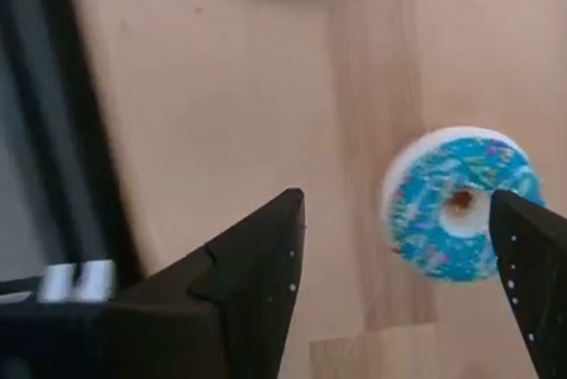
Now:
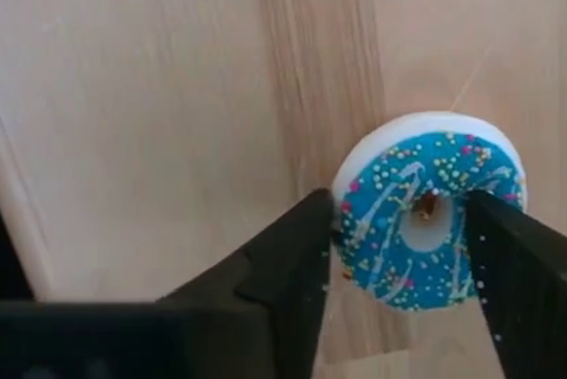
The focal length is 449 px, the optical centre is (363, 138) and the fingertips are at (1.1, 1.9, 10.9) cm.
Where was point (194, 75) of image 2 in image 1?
[277, 94]
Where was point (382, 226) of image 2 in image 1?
[427, 210]
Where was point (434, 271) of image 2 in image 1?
[466, 253]
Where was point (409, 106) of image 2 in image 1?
[442, 121]
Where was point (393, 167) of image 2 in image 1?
[435, 163]
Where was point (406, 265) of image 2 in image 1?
[445, 244]
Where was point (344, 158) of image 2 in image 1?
[389, 160]
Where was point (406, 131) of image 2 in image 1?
[443, 138]
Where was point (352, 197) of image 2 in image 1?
[404, 186]
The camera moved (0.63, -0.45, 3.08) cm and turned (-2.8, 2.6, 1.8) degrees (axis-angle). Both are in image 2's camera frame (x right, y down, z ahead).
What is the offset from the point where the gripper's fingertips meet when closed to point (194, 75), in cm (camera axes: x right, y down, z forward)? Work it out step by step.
Match in image 1: (277, 94)
Lens distortion: small
Corrected for the turn = (277, 94) rotated by (2.8, -2.6, -1.8) degrees = (253, 74)
Parallax in x = 253 - 194 = 59 px
Pixels from centre = 253 - 363 = -110 px
Depth = (focal length · move right - pixels from centre · move ahead) / parallax = (449 · 0.63 - (-110) · 3.08) / 59 = (282.87 - (-338.8)) / 59 = 621.67 / 59 = 10.5 cm
Right of the camera = (x - centre x) · depth / focal length = (194 - 363) · 10.5 / 449 = -4.0 cm
Down from the camera = (y - centre y) · depth / focal length = (75 - 138) · 10.5 / 449 = -1.5 cm
Offset = (right, down, depth) - fingertips = (-4.0, -1.5, 10.5) - (1.1, 1.9, 10.9) = (-5.1, -3.4, -0.4) cm
Between the fingers? no
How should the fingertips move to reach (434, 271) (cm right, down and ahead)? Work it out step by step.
Match in image 1: (466, 253)
Lens distortion: small
Corrected for the turn = (466, 253) rotated by (2.8, -2.6, -1.8) degrees = (447, 226)
Parallax in y = 226 - 271 = -45 px
Pixels from centre = 226 - 138 = 88 px
Depth = (focal length · move down - pixels from centre · move ahead) / parallax = (449 · (-0.45) - 88 · 3.08) / (-45) = (-202.05 - 271.04) / (-45) = -473.09 / (-45) = 10.5 cm
Right of the camera = (x - centre x) · depth / focal length = (434 - 363) · 10.5 / 449 = 1.7 cm
Down from the camera = (y - centre y) · depth / focal length = (271 - 138) · 10.5 / 449 = 3.1 cm
Offset = (right, down, depth) - fingertips = (1.7, 3.1, 10.5) - (1.1, 1.9, 10.9) = (0.6, 1.2, -0.4) cm
Between the fingers? maybe
